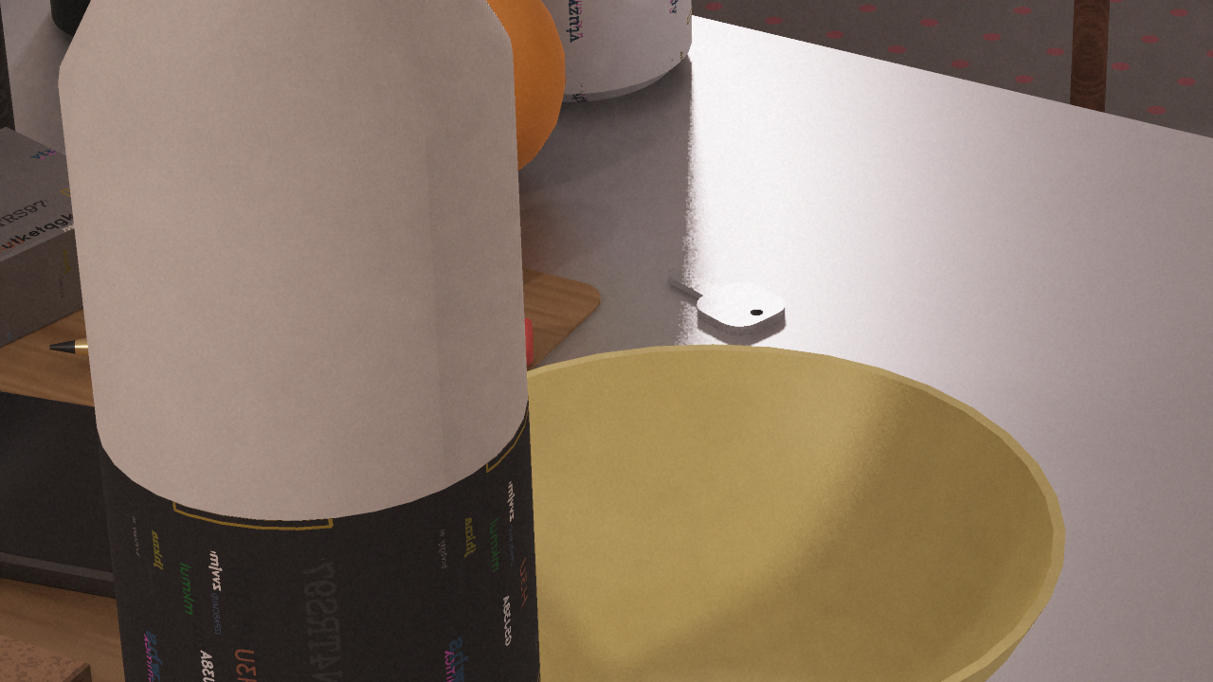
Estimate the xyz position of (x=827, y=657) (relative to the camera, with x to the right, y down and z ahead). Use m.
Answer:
(0.056, 0.080, 0.931)

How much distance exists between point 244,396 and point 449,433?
0.043 m

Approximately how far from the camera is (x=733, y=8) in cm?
317.8

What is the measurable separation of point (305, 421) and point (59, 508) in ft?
0.991

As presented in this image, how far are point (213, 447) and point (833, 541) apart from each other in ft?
0.950

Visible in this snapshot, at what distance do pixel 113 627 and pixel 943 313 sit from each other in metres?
0.276

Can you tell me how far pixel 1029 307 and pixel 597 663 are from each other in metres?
0.223

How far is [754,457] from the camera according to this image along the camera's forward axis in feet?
3.209

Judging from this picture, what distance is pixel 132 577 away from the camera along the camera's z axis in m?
0.745

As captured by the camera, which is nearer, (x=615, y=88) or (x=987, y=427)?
(x=987, y=427)

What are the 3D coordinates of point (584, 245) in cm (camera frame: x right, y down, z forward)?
(-0.7, -2.9, 112.9)

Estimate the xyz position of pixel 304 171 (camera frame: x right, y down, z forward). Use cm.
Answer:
(-5.5, -3.1, 67.7)

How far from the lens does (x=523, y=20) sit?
1126 millimetres

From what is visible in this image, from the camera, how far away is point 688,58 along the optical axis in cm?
124.0

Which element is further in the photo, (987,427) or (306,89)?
(987,427)

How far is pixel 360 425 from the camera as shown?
2.318ft

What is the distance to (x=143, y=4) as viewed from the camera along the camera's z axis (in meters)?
0.684

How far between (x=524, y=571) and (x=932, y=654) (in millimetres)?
190

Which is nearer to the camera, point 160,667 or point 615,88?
point 160,667

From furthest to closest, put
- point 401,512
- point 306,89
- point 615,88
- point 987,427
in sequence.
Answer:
point 615,88
point 987,427
point 401,512
point 306,89

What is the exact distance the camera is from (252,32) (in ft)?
2.214

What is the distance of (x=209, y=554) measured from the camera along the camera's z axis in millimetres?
724

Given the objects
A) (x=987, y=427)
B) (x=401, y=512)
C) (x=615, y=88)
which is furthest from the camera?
(x=615, y=88)
